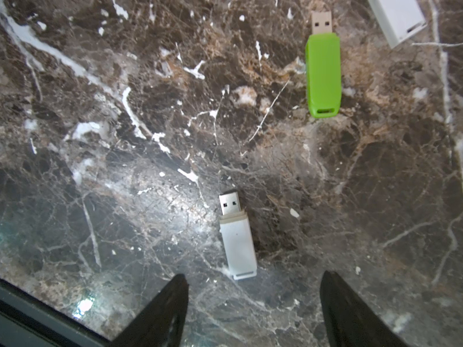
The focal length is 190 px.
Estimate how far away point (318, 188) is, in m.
0.13
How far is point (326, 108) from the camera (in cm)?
11.5
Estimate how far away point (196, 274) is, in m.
0.14
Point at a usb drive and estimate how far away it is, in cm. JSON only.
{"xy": [323, 52], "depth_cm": 11.3}
